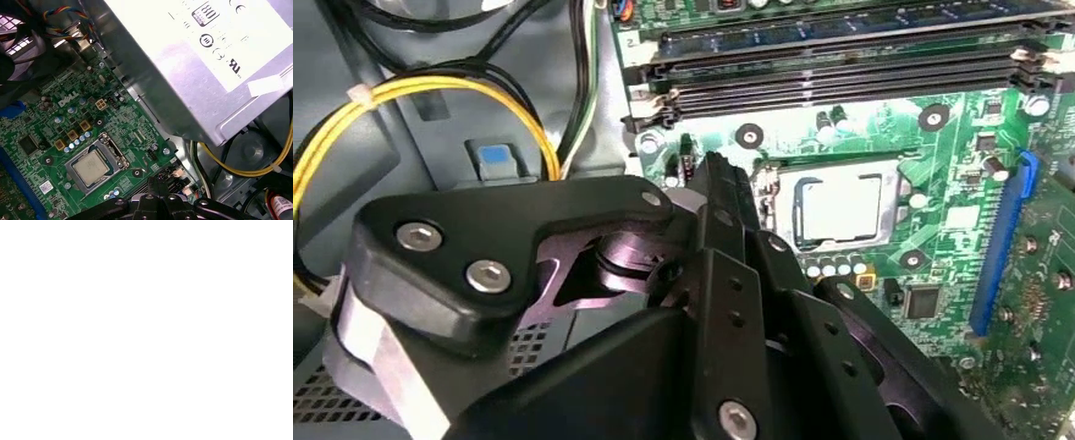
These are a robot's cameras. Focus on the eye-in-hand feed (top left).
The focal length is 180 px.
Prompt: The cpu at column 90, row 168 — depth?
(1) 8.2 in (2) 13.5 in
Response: 1

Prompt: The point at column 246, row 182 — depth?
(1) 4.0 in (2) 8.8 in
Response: 2

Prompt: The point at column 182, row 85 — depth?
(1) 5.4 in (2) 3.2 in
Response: 2

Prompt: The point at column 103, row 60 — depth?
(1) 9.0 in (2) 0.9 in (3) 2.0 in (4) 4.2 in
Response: 1

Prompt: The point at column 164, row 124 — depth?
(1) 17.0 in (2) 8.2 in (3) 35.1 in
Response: 2

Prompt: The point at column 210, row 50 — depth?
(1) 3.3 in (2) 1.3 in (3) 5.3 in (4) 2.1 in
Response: 1

